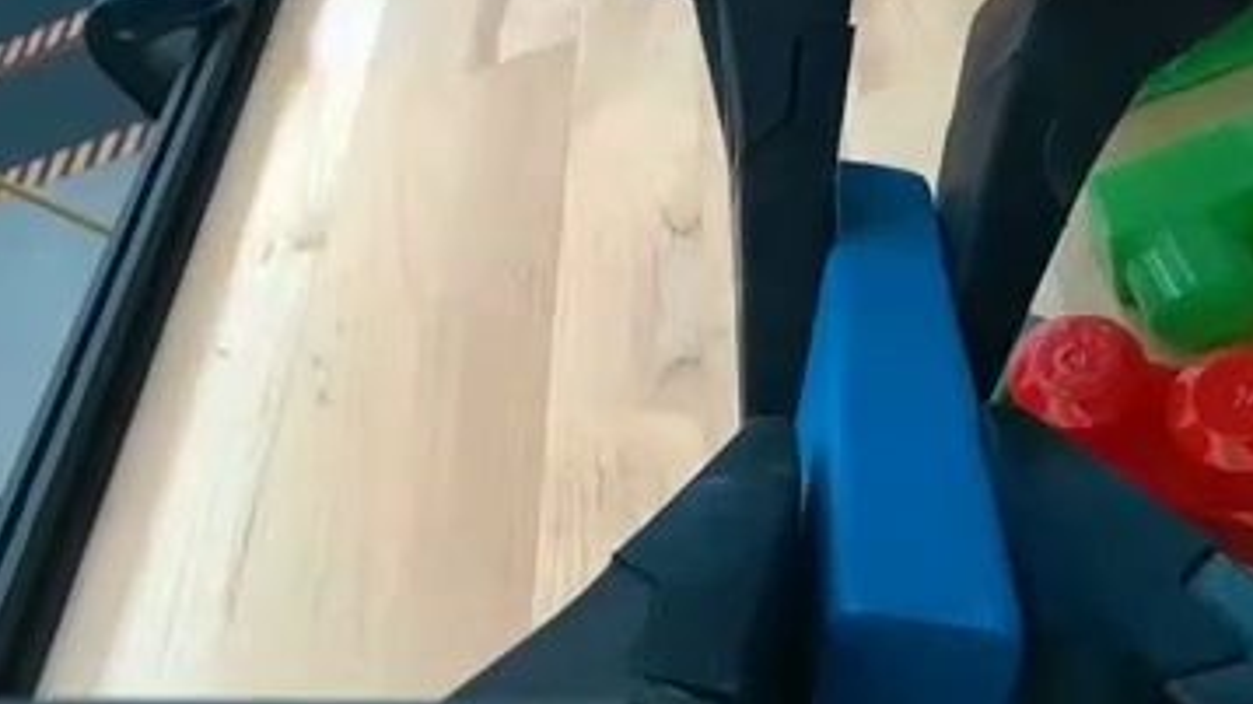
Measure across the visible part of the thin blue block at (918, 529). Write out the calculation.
True size ≈ 1.4 cm
Opposite edges: (810, 523), (999, 534)
Size in pixels = sqrt((999 - 810)^2 + (534 - 523)^2) = 189 px
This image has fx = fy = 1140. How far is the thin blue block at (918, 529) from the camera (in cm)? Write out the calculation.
Distance = focal length * true size / size in pixels = 1140 * 1.4 / 189 = 8.4 cm
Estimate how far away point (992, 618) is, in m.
0.079
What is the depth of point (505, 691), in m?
0.061
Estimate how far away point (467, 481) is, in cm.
30.8
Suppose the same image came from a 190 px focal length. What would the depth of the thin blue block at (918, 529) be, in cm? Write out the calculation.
Distance = focal length * true size / size in pixels = 190 * 1.4 / 189 = 1.4 cm
